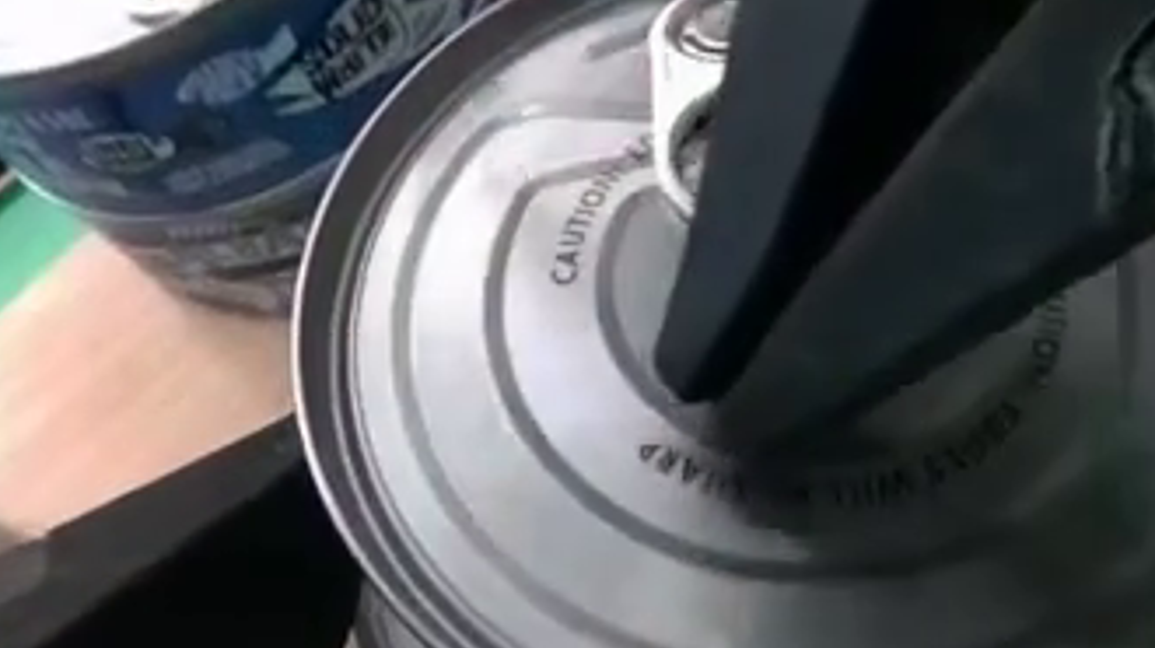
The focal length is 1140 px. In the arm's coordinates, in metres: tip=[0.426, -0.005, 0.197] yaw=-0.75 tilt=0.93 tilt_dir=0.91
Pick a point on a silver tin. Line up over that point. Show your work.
Silver tin: pixel (838, 429)
Going straight down, the gripper lands at: (810, 442)
Offset right in the picture ~ 0.002 m
Offset up in the picture ~ -0.011 m
Picture right, in the arm's axes = (cos(yaw), sin(yaw)) = (cos(-0.75), sin(-0.75)) = (0.732, -0.682)
Picture up, in the arm's axes = (-sin(yaw), cos(yaw)) = (0.682, 0.732)
Move = offset right * picture right + offset up * picture up = 0.002 * (0.732, -0.682) + (-0.011) * (0.682, 0.732) = (-0.006, -0.009) m
Goal = tip + move = (0.426, -0.005) + (-0.006, -0.009) = (0.420, -0.014) m
Distance to move = sqrt((-0.006)**2 + (-0.009)**2) = 0.011 m
Lined up to begin with (within 0.02 m)? 0.011 < 0.02, so yes
